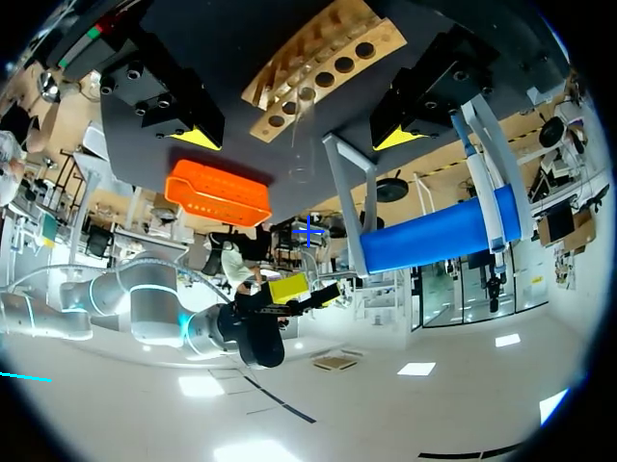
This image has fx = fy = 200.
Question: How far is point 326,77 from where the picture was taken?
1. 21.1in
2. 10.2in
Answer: 2.

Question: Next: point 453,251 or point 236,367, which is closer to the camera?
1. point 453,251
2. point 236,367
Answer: 1.

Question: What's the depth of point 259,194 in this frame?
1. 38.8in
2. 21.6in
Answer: 2.

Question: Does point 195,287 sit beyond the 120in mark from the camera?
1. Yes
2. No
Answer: 1.

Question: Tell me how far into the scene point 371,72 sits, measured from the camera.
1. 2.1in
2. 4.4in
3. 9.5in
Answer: 3.

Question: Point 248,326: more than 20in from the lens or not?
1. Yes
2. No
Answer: 2.

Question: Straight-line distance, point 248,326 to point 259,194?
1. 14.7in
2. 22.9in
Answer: 1.

